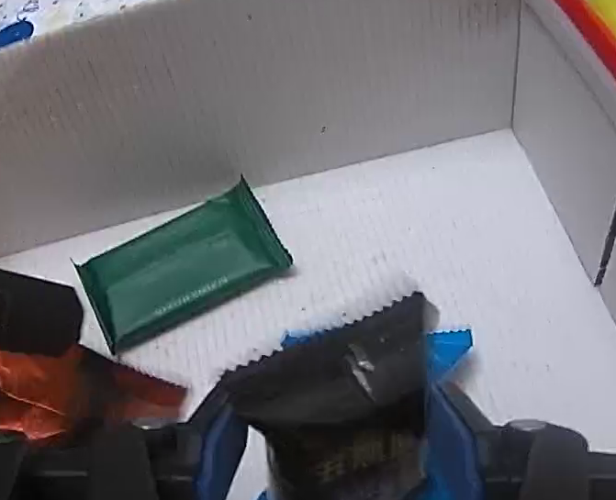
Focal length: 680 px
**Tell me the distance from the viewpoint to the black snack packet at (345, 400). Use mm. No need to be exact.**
The camera's distance to the black snack packet at (345, 400) comes out to 126 millimeters.

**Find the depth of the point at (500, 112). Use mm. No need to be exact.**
As far as I can tell, the point at (500, 112) is 315 millimeters from the camera.

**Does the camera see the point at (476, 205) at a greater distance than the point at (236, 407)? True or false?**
true

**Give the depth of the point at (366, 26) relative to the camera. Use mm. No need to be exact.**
The distance from the camera to the point at (366, 26) is 268 millimeters.

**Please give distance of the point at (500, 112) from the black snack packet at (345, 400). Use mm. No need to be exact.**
The point at (500, 112) and the black snack packet at (345, 400) are 227 millimeters apart.

